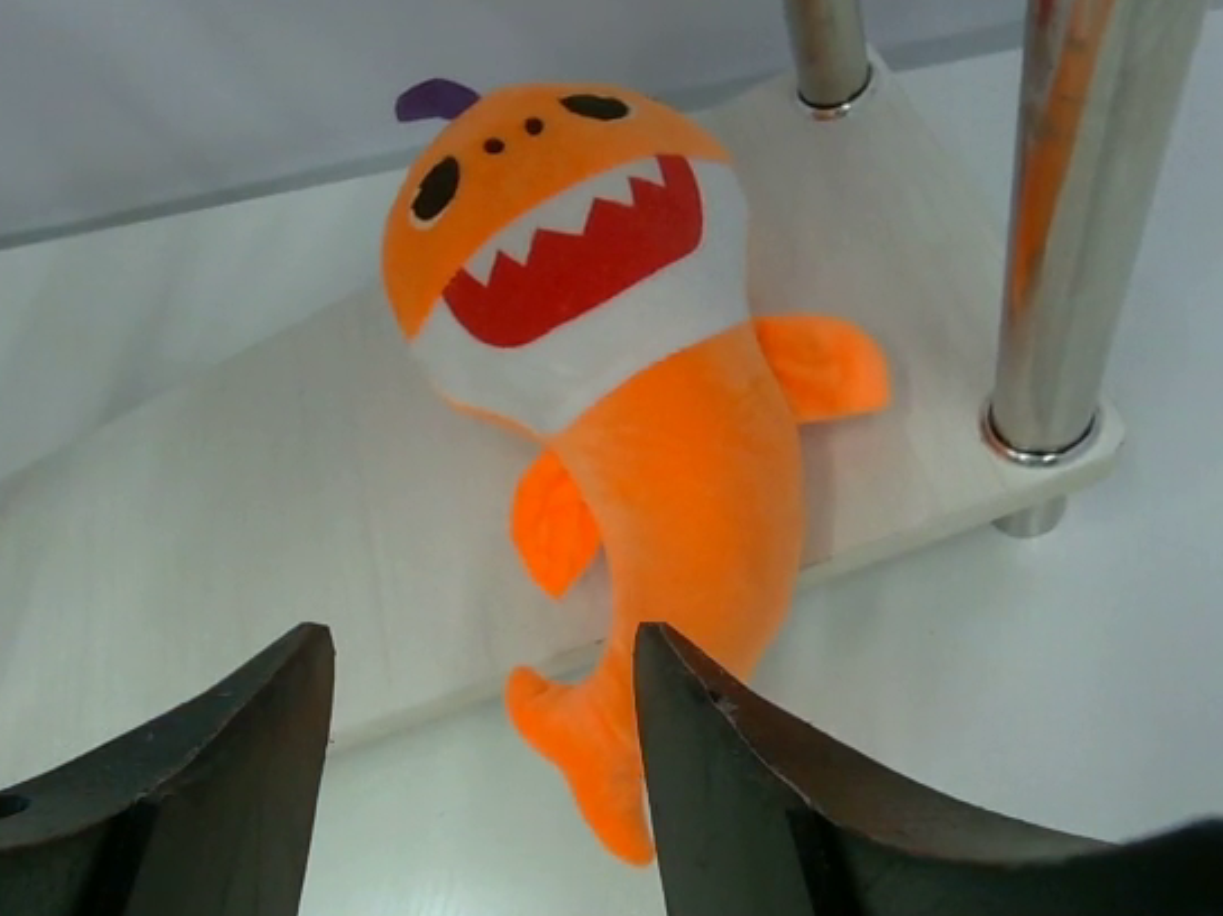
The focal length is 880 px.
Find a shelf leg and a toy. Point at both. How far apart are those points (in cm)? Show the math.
Shelf leg: at (1111, 41), depth ~ 14.3 cm
Toy: at (562, 257), depth ~ 23.6 cm
Offset across the image ~ 8.5 cm
Depth offset = 23.6 - 14.3 = 9.3 cm
Total distance = sqrt(offset across the image**2 + depth offset**2) = sqrt(8.5**2 + 9.3**2) = 12.6 cm
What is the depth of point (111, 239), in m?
0.64
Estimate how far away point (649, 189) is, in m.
0.24
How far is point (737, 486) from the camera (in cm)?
23.1
